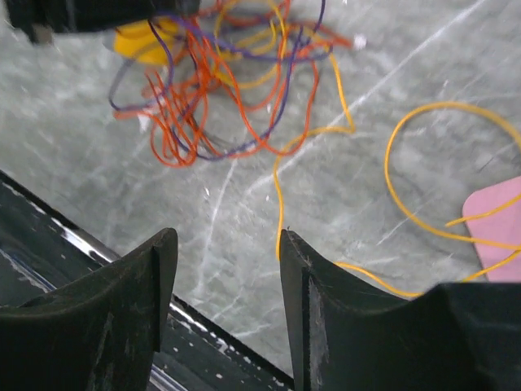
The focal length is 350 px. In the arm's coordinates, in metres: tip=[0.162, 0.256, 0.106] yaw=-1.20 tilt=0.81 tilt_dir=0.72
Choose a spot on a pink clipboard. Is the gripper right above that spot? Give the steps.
Pink clipboard: at (502, 227)
Spot straight below the gripper: (283, 204)
Gap right in the picture ≈ 0.129 m
Gap up in the picture ≈ -0.006 m
Picture right, in the arm's axes = (cos(yaw), sin(yaw)) = (cos(-1.20), sin(-1.20)) = (0.362, -0.932)
Picture up, in the arm's axes = (-sin(yaw), cos(yaw)) = (0.932, 0.362)
Move = gap right × picture right + gap up × picture up = 0.129 × (0.362, -0.932) + (-0.006) × (0.932, 0.362) = (0.041, -0.122) m
Target = tip + move = (0.162, 0.256) + (0.041, -0.122) = (0.203, 0.134) m
Length of the move = √(0.041² + (-0.122)²) = 0.129 m
Lined up (within 0.02 m)? 0.129 ≥ 0.02, so no
